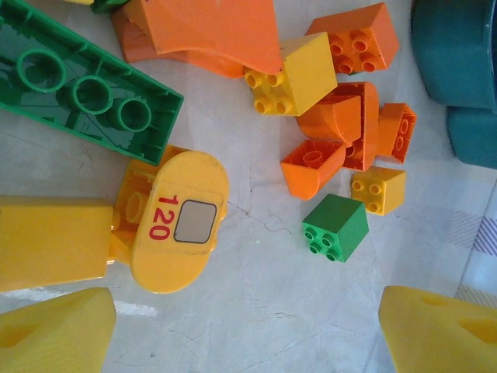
The estimated width of the small green lego is 0.044 m.
The nearer to the camera, of the long green plate and the small green lego, is the long green plate.
